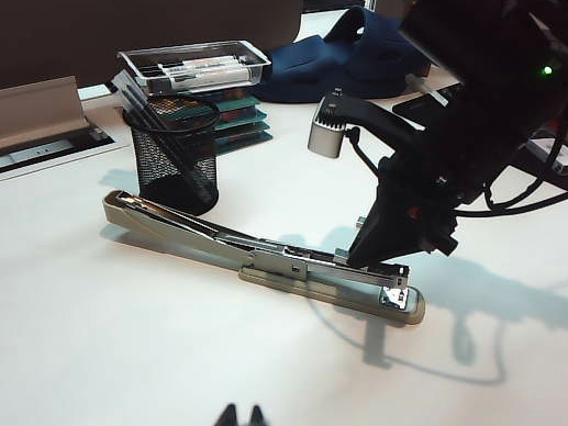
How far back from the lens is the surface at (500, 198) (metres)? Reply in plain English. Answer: Estimated at 0.572 m.
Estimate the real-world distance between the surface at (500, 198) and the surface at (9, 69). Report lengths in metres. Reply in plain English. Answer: ~0.614 m
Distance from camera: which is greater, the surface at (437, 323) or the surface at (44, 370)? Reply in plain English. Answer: The surface at (437, 323) is further away.
